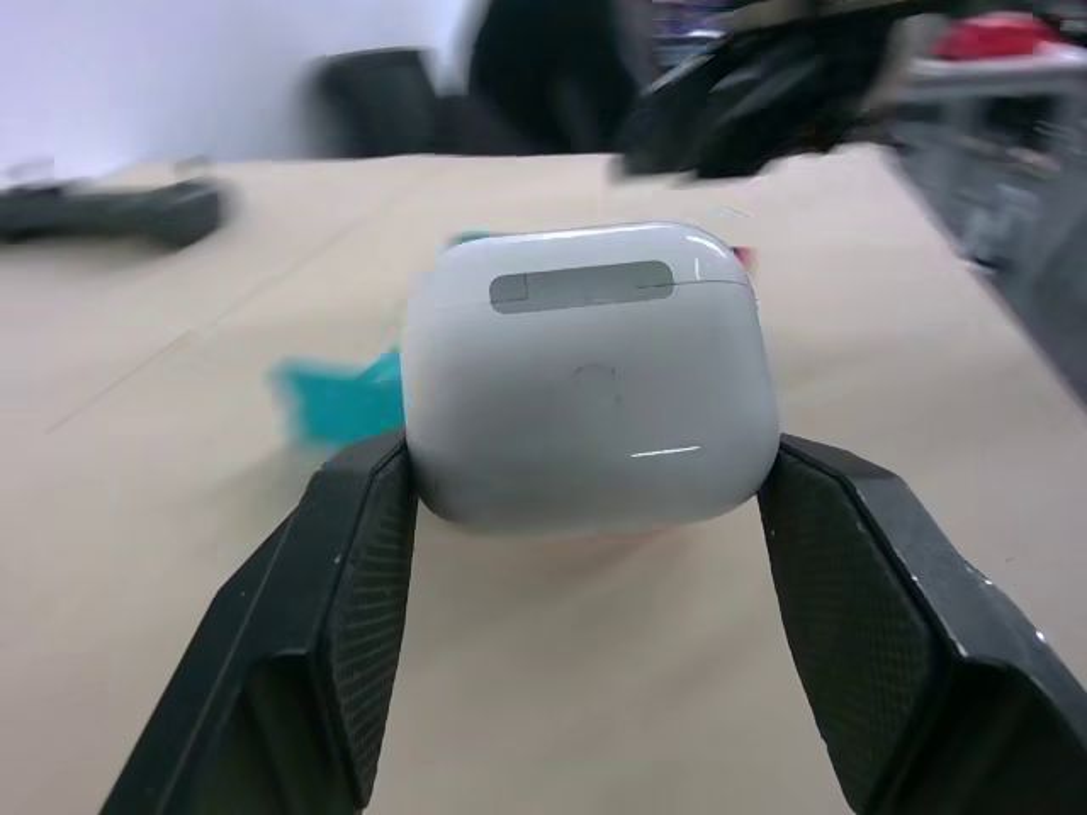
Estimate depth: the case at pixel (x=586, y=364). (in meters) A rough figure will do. 0.09 m
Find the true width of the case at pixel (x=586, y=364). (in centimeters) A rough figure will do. 5 cm
